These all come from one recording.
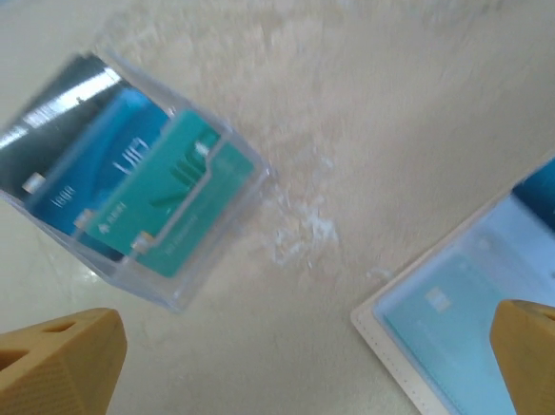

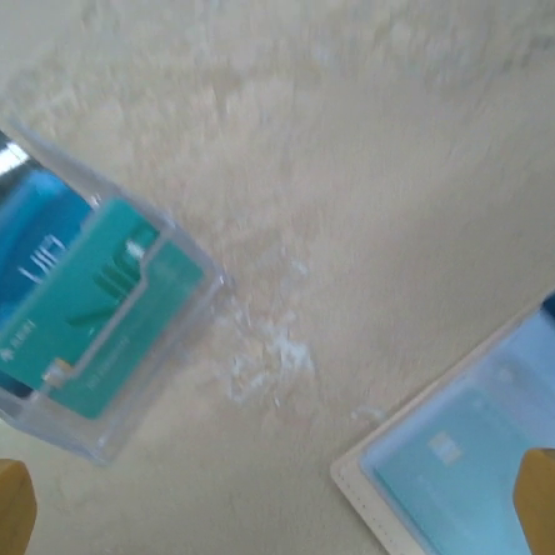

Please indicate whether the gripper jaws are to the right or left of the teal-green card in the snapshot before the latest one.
Right
